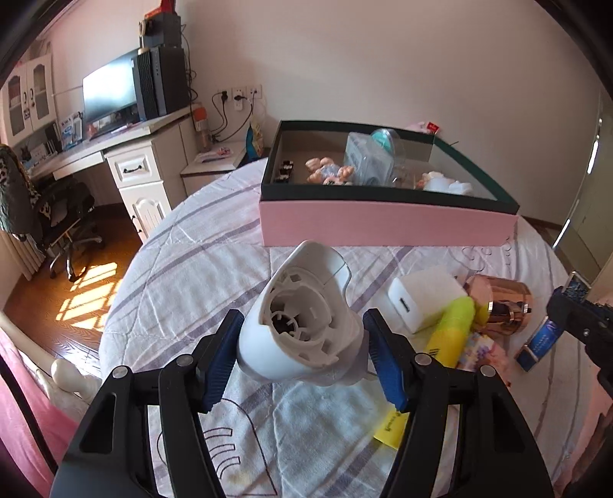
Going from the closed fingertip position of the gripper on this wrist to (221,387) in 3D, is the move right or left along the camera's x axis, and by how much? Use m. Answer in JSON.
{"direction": "left", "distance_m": 0.031}

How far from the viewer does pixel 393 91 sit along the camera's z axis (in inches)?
40.65

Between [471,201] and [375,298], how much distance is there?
0.434 ft

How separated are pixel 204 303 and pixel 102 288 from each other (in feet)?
4.544

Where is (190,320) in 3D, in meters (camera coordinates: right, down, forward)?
(-0.076, 0.046, 0.145)

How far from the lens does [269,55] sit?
2.994 feet

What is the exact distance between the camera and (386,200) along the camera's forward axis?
0.579 feet

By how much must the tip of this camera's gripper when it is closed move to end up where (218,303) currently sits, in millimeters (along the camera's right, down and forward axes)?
(-58, 1, 26)

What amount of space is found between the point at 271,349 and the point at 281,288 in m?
0.028

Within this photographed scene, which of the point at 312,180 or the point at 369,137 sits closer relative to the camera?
the point at 312,180

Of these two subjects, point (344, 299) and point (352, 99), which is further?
point (352, 99)

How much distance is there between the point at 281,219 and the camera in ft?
0.615

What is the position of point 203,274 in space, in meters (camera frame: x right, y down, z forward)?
(-0.078, 0.017, 0.176)

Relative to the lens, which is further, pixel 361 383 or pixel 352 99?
pixel 352 99

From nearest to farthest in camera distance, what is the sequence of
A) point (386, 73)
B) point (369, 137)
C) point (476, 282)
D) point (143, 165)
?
point (476, 282), point (369, 137), point (143, 165), point (386, 73)

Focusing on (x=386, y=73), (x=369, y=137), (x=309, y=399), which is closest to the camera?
(x=309, y=399)

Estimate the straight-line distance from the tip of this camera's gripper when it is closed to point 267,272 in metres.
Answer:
0.059

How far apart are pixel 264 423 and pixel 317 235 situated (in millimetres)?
148

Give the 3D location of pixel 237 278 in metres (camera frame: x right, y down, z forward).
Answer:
(-0.049, 0.020, 0.174)

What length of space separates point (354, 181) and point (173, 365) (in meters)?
0.224

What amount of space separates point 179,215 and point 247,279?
13.0 cm

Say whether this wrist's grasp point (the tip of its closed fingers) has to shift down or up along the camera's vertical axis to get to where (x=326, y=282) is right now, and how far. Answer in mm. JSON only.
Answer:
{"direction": "up", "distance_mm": 21}

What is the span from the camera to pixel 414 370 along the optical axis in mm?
70

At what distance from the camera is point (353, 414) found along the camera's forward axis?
4.11 inches

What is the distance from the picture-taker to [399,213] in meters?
0.183

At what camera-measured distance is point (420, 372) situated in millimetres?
67

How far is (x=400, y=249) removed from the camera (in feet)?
0.669
